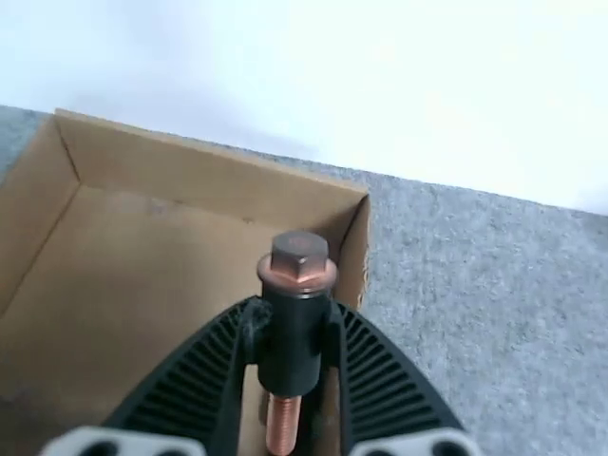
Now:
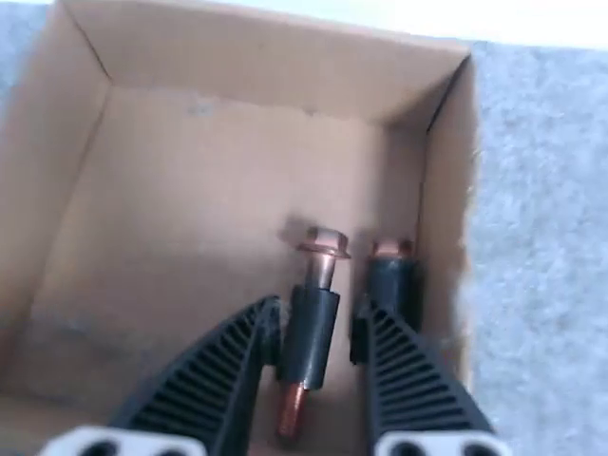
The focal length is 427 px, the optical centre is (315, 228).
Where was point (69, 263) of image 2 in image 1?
[16, 337]
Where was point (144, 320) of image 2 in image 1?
[77, 394]
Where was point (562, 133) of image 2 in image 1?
[447, 254]
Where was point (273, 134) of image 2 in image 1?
[215, 236]
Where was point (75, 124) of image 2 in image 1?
[44, 216]
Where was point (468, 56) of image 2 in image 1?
[366, 195]
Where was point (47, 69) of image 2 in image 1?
[30, 173]
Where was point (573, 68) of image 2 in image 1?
[458, 204]
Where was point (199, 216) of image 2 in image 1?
[142, 302]
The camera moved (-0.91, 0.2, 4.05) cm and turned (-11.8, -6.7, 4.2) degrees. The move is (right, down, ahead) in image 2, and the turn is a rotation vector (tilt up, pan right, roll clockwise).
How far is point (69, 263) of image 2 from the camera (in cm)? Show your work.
Match in image 1: (16, 337)
Lens distortion: small
Corrected for the turn = (16, 337) rotated by (11.8, 6.7, -4.2) degrees = (98, 260)
Shift in x = 98 - 69 = 29 px
Pixels from centre = 98 - 315 = -217 px
Depth = (focal length × move right - pixels from centre × move ahead) / shift = (427 × (-0.91) - (-217) × 4.05) / 29 = (-388.57 - (-878.85)) / 29 = 490.28 / 29 = 16.9 cm
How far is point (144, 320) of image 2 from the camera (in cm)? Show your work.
Match in image 1: (77, 394)
Lens distortion: small
Corrected for the turn = (77, 394) rotated by (11.8, 6.7, -4.2) degrees = (158, 306)
Shift in x = 158 - 144 = 14 px
Pixels from centre = 158 - 315 = -157 px
Depth = (focal length × move right - pixels from centre × move ahead) / shift = (427 × (-0.91) - (-157) × 4.05) / 14 = (-388.57 - (-635.85)) / 14 = 247.28 / 14 = 17.7 cm
